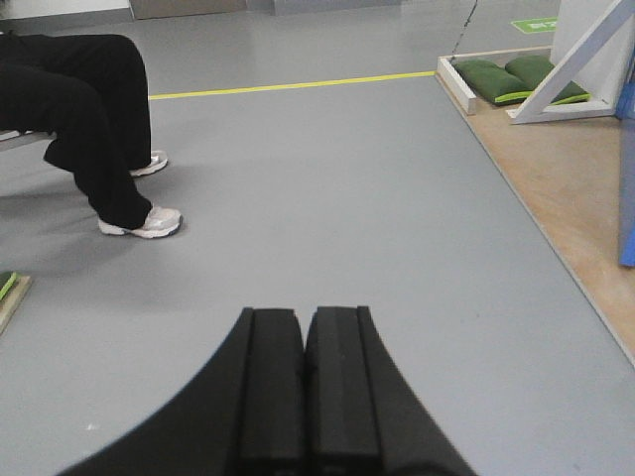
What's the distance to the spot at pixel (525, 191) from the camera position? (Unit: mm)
1628 mm.
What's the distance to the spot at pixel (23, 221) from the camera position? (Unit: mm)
1769 mm.
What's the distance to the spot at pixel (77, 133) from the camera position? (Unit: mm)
1360 mm.
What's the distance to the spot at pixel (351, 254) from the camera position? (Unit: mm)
1479 mm.
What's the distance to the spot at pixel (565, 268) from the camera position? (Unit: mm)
1353 mm.
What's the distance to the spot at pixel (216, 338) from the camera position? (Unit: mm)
1248 mm.
